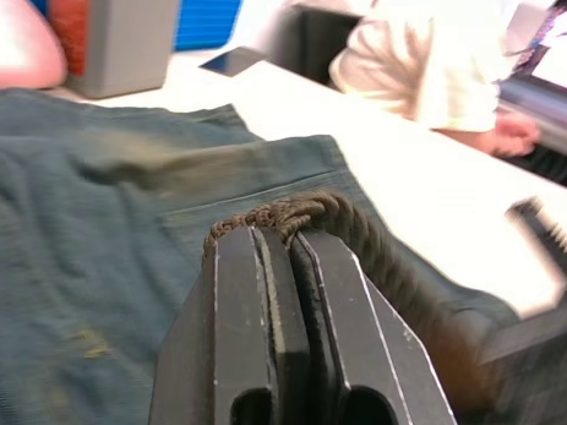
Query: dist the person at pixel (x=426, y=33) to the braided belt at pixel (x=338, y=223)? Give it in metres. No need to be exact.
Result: 0.96
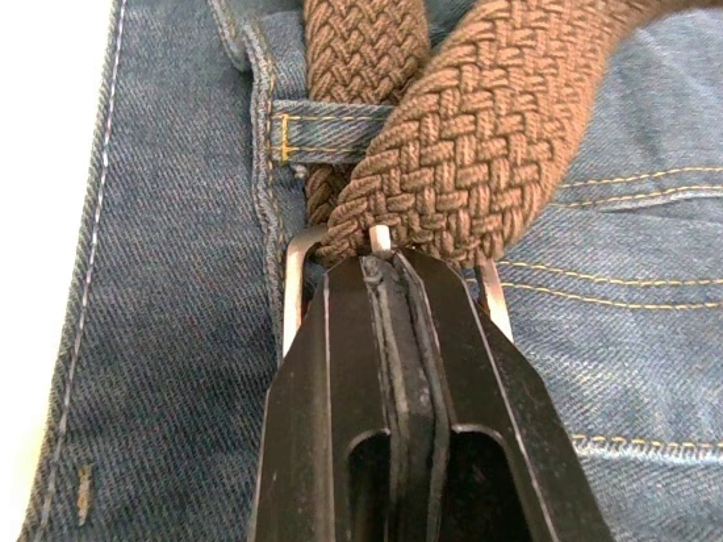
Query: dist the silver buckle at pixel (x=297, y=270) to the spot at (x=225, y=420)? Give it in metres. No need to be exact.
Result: 0.03
